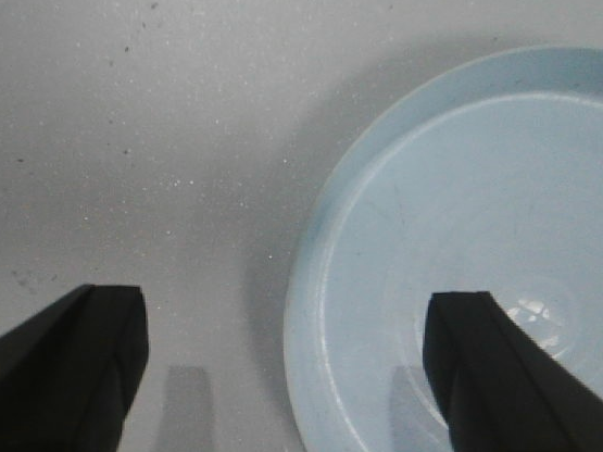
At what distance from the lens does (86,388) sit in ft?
0.26

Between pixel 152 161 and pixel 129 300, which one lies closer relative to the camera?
pixel 129 300

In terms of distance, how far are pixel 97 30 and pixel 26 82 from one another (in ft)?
0.10

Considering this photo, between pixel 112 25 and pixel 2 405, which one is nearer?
pixel 2 405

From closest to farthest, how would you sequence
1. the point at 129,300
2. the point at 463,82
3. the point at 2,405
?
the point at 2,405 < the point at 129,300 < the point at 463,82

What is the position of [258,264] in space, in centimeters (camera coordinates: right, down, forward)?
(-1.5, 1.3, 18.4)

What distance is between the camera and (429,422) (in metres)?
0.19

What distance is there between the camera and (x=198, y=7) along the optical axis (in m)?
0.18

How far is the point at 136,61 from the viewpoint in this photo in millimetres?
179

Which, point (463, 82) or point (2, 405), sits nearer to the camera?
point (2, 405)

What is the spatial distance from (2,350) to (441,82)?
0.462 ft

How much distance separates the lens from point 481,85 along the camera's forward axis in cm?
17.6

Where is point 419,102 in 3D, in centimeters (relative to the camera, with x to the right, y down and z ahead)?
(3.8, -4.0, 17.2)

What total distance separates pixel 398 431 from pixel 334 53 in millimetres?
133

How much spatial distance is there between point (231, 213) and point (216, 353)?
4.8 cm

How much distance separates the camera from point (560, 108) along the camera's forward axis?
186 mm

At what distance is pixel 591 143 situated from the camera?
0.617 ft

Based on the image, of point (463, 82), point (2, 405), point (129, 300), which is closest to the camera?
point (2, 405)

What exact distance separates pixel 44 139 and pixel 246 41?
0.08m

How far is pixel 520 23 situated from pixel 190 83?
117 millimetres

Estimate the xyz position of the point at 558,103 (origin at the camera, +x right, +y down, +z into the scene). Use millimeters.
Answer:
(89, -42, 185)

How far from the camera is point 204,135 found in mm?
181

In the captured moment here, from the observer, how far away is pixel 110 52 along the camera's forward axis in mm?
178
